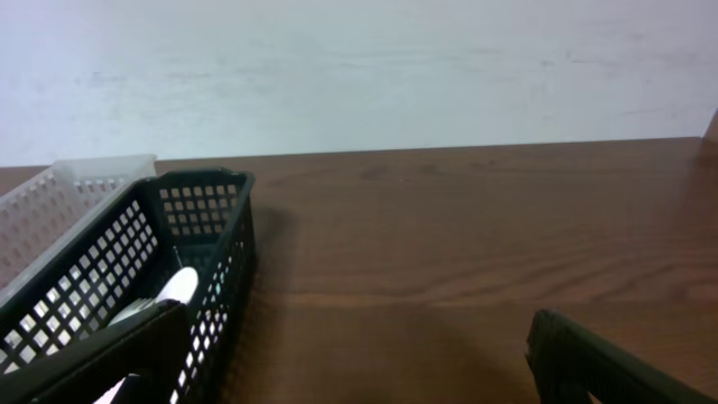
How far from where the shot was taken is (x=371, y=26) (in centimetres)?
52.0

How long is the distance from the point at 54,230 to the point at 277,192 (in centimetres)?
25.4

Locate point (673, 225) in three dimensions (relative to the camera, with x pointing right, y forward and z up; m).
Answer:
(0.349, 0.396, -0.027)

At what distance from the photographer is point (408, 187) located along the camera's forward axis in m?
0.502

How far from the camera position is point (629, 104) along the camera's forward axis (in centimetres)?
56.7

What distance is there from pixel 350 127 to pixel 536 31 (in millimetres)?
305

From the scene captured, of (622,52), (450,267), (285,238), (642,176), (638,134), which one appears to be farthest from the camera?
(638,134)

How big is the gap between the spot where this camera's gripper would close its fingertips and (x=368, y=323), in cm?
22.5

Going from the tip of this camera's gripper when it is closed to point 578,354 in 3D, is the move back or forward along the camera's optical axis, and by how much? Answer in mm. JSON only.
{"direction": "back", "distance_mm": 20}

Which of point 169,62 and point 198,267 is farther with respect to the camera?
point 169,62

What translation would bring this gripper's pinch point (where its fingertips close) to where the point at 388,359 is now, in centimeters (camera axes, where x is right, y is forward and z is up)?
(2.6, 18.3, -8.7)

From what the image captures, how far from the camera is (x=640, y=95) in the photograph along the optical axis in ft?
1.837

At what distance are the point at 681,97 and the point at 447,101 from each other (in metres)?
0.360

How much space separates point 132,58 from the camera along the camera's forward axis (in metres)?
0.553

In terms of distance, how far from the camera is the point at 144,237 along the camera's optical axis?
374 mm

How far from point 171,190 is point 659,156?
2.179 feet

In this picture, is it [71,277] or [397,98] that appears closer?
[71,277]

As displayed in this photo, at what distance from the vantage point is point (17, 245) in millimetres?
352

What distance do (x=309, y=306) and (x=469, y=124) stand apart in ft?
1.348

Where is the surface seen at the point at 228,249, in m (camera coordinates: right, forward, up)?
(-0.099, 0.282, -0.038)

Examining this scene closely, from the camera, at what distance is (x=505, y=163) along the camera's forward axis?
0.549m

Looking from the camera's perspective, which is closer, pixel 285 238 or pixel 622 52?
pixel 285 238

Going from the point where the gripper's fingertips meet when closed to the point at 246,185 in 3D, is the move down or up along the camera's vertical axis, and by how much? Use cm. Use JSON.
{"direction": "up", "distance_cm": 4.9}

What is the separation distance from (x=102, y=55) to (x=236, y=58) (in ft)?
0.682

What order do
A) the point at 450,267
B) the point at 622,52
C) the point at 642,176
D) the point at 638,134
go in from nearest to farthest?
the point at 450,267, the point at 642,176, the point at 622,52, the point at 638,134

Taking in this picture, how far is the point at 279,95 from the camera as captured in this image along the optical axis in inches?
22.57

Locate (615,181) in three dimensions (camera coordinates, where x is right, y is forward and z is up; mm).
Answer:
(348, 483, 26)
